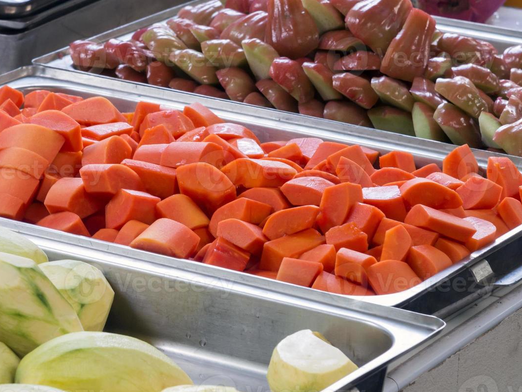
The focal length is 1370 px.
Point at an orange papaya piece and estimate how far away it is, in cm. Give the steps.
Location: (167, 239)
Edge pixels: (133, 240), (198, 241)
Size in the image = √((198 − 133)² + (241 − 240)²) = 65 px
Physical size ≈ 5.5 cm
Depth = focal length × physical size / size in the image = 1370 × 5.5 / 65 = 115.9 cm
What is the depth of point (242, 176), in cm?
122.0
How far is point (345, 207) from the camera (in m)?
1.155
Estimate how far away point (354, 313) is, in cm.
104.1
